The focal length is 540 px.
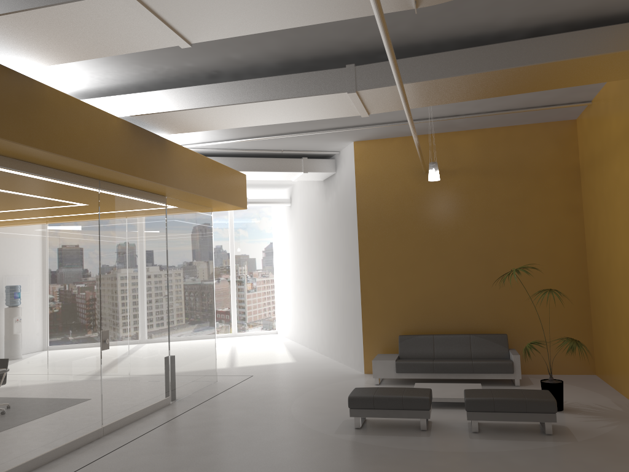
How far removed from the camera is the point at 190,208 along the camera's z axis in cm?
960

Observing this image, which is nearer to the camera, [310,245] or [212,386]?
[212,386]

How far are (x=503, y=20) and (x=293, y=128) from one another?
4.51 metres

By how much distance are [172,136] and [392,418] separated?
6.09 metres

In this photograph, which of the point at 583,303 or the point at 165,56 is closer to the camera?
the point at 165,56

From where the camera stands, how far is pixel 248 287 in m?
18.0

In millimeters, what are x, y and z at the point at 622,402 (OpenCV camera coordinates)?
(4256, 2295, 7525)

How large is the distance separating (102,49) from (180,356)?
5.36 meters

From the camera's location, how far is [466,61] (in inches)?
235

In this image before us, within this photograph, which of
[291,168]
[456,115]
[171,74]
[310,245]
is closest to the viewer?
[171,74]

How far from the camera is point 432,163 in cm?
819

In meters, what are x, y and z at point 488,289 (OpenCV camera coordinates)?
(3.16, 0.98, 9.93)

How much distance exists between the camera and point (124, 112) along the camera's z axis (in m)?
6.98

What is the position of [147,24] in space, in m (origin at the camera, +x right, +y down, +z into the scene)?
(-1.42, -1.79, 4.62)

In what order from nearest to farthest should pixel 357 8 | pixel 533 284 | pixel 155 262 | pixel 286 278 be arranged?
pixel 357 8, pixel 155 262, pixel 533 284, pixel 286 278

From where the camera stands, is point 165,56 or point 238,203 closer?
point 165,56

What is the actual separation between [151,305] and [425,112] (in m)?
5.31

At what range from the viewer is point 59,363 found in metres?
6.24

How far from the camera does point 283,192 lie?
1683 cm

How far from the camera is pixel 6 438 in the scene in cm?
545

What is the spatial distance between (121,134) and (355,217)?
202 inches

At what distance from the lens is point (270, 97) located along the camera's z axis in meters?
6.50

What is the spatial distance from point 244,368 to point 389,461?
644 cm
